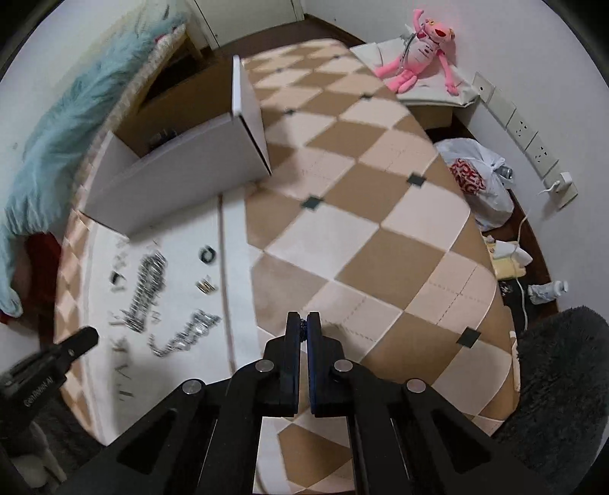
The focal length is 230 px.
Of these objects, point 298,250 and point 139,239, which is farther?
point 139,239

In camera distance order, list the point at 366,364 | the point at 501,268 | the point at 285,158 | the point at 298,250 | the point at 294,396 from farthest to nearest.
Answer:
the point at 501,268, the point at 285,158, the point at 298,250, the point at 366,364, the point at 294,396

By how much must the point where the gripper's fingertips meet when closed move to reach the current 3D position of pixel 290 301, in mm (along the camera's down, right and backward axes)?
(-8, -9, -25)

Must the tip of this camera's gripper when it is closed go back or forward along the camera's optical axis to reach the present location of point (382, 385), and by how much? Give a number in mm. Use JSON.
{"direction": "back", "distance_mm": 61}

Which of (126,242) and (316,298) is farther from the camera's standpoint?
(126,242)

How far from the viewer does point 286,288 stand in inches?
6.19

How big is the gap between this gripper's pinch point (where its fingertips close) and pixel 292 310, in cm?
2.4

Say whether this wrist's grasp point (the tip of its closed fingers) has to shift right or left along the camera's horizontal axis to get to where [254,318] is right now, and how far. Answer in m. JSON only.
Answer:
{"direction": "left", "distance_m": 0.034}

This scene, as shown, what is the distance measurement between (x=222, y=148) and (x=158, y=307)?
0.463 feet

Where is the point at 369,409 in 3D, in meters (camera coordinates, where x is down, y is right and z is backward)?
(0.045, 0.020, -0.057)

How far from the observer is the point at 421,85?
0.520 m

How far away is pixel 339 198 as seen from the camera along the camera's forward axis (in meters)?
0.169

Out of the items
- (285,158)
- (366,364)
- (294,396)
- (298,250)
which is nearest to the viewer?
(294,396)

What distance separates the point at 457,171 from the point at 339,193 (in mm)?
474

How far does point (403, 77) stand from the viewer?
524 millimetres

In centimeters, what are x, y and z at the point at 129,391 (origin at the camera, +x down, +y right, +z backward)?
(13.0, -17.0, -15.5)

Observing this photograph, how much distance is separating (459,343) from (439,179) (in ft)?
0.405

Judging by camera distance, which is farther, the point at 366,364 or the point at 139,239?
the point at 139,239

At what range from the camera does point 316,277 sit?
15.5 centimetres

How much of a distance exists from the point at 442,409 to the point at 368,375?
1.17 inches

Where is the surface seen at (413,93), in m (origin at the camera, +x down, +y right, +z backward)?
(-0.489, 0.327, -0.510)

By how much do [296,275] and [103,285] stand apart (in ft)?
0.768

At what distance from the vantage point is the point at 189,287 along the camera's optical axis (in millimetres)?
173

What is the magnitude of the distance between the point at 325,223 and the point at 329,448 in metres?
0.158

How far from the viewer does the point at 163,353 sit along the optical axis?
0.527 feet

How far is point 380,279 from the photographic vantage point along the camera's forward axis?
14.6 cm

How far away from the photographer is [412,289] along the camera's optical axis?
0.139 m
